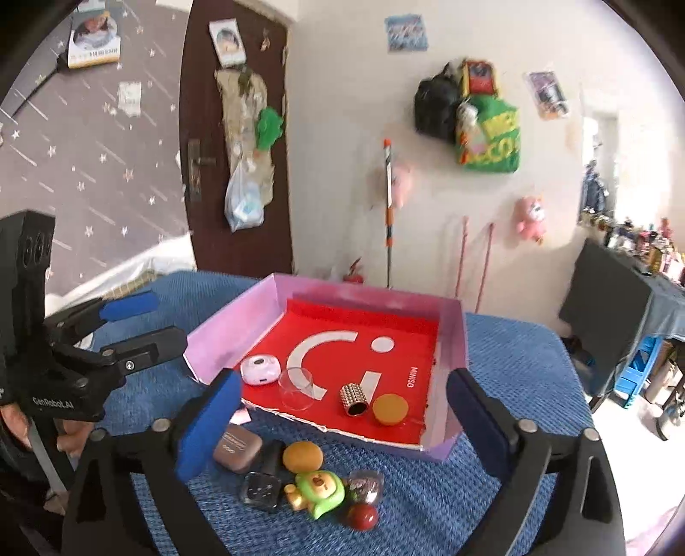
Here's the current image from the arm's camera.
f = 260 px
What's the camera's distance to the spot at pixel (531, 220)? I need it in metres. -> About 1.024 m.
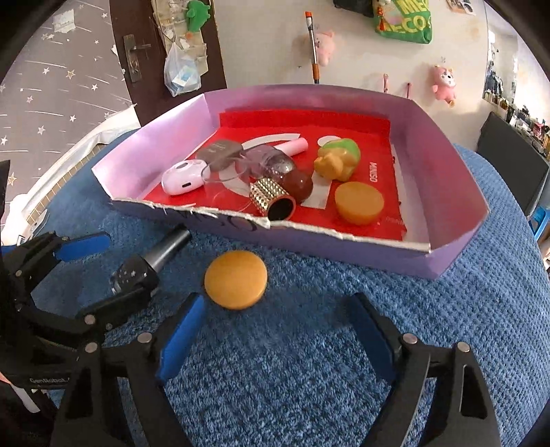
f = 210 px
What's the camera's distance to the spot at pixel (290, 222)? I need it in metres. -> About 0.107 m.
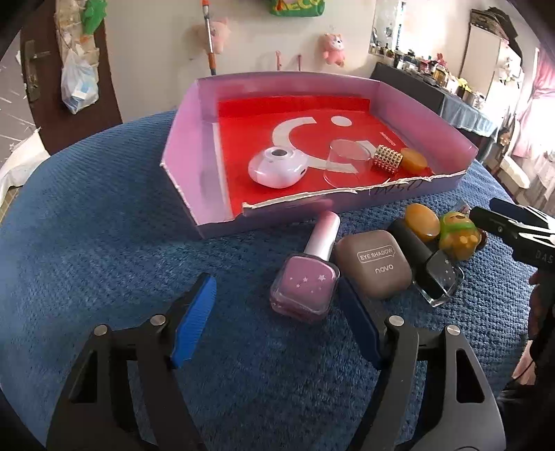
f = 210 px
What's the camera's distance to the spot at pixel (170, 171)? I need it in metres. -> About 0.100 m.
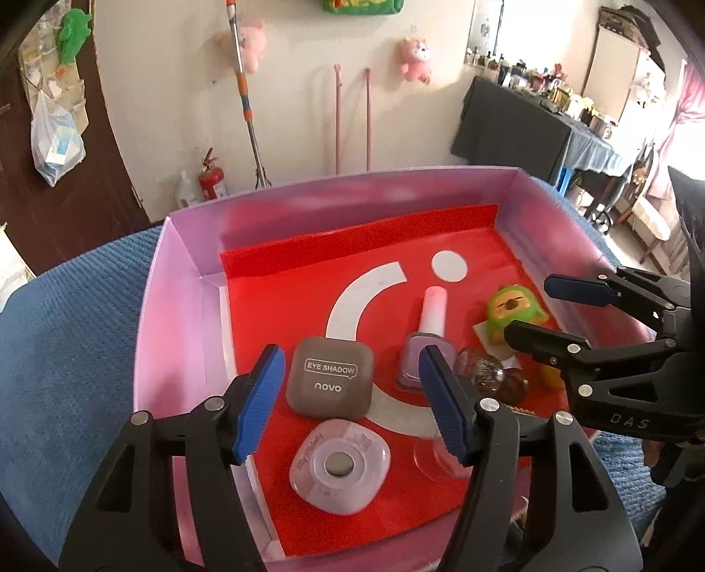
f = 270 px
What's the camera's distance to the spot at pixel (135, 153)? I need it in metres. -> About 0.867 m.
